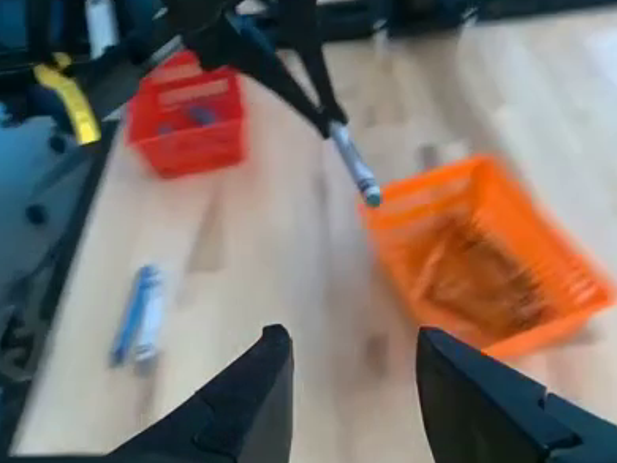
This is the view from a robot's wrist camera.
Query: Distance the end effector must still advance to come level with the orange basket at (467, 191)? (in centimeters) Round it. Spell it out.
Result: Thirty-one centimetres.
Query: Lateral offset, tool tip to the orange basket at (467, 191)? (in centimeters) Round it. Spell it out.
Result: Right by eleven centimetres.
